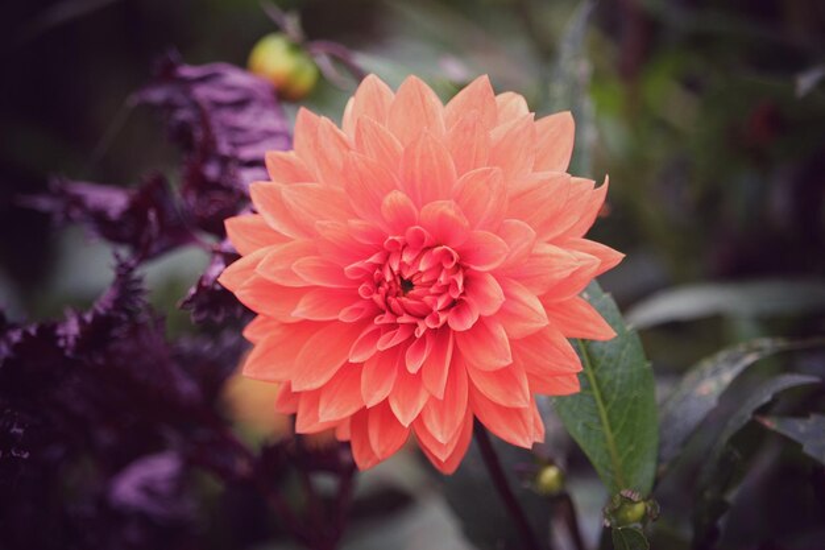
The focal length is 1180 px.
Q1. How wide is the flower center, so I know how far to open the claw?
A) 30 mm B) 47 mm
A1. A)

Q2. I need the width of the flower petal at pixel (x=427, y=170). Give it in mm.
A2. 14 mm

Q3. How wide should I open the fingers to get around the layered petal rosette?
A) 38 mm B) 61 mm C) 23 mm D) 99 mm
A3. D)

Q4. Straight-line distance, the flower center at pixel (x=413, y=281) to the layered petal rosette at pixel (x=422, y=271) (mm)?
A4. 5 mm

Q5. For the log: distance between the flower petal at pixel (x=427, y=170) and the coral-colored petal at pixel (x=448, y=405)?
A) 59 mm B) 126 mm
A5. A)

